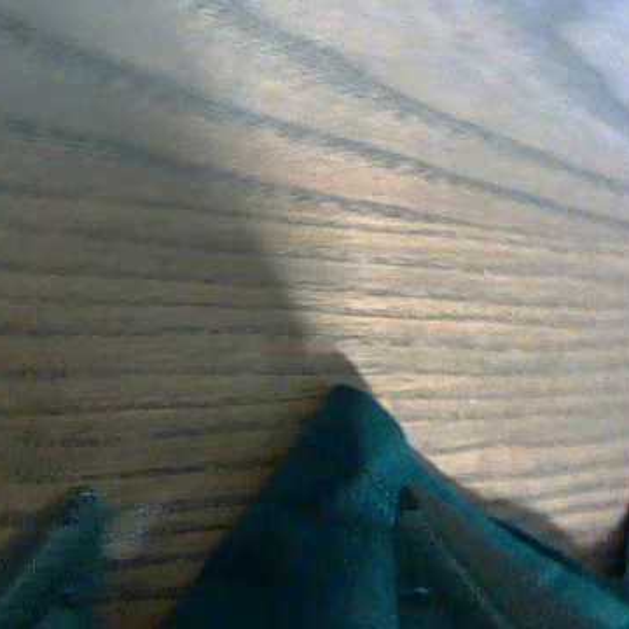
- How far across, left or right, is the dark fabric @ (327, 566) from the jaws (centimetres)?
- That's 1.7 cm to the right.
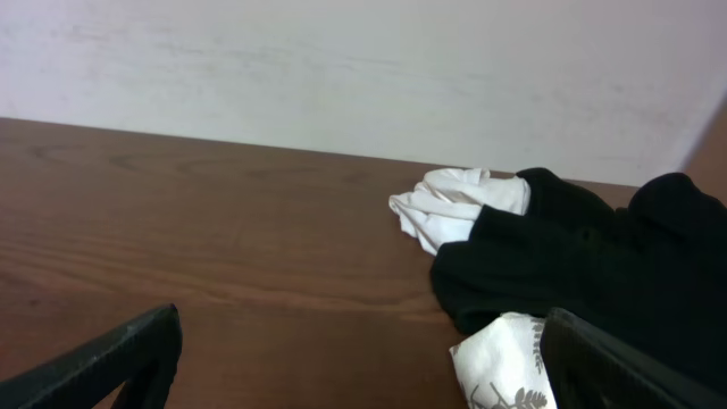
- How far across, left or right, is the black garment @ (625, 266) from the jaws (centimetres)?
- That's 24.3 cm to the right.
